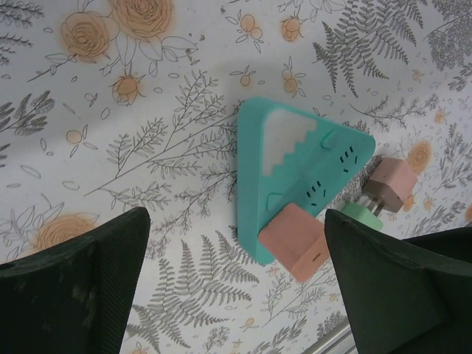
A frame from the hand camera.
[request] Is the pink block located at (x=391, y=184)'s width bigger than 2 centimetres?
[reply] yes
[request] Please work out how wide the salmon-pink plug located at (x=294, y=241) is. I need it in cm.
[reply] Width-wise, the salmon-pink plug located at (x=294, y=241) comes in at 4.8 centimetres.
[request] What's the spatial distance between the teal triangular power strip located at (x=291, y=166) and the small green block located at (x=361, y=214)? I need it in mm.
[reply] As the crow flies, the teal triangular power strip located at (x=291, y=166) to the small green block located at (x=361, y=214) is 121 millimetres.
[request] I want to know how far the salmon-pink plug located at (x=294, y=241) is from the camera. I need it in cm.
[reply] The salmon-pink plug located at (x=294, y=241) lies at roughly 19.8 centimetres from the camera.
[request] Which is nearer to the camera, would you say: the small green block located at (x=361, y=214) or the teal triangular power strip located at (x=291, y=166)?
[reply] Between the small green block located at (x=361, y=214) and the teal triangular power strip located at (x=291, y=166), the lens is nearest to the teal triangular power strip.
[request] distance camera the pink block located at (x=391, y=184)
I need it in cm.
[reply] In camera coordinates, the pink block located at (x=391, y=184) has a depth of 28.9 centimetres.
